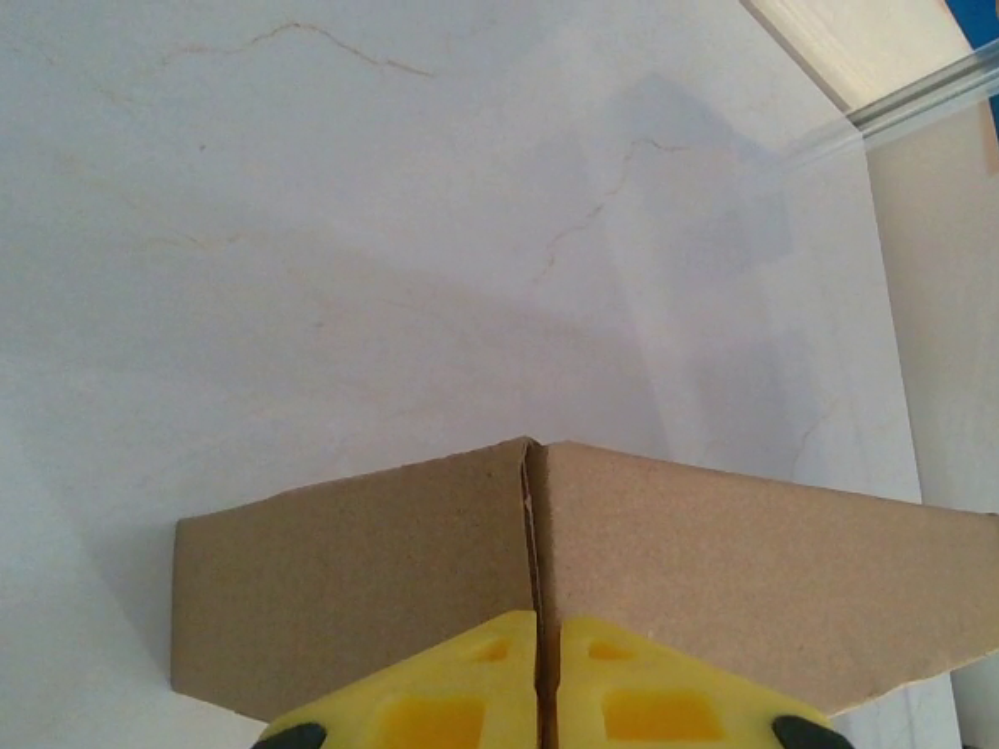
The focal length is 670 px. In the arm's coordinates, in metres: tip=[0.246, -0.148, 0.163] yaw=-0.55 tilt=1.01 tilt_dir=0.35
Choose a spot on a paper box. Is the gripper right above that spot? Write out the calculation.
Paper box: at (724, 572)
Spot straight below the gripper: (372, 637)
Error right in the image ~ 0.046 m
Error up in the image ~ 0.011 m
Image right, in the arm's axes = (cos(yaw), sin(yaw)) = (cos(-0.55), sin(-0.55)) = (0.853, -0.523)
Image up, in the arm's axes = (-sin(yaw), cos(yaw)) = (0.523, 0.853)
Move = error right * image right + error up * image up = 0.046 * (0.853, -0.523) + 0.011 * (0.523, 0.853) = (0.045, -0.015) m
New position = tip + move = (0.246, -0.148) + (0.045, -0.015) = (0.291, -0.163) m
Length of the move = sqrt(0.045**2 + (-0.015)**2) = 0.047 m
Lined up (within 0.02 m)? 0.047 >= 0.02, so no
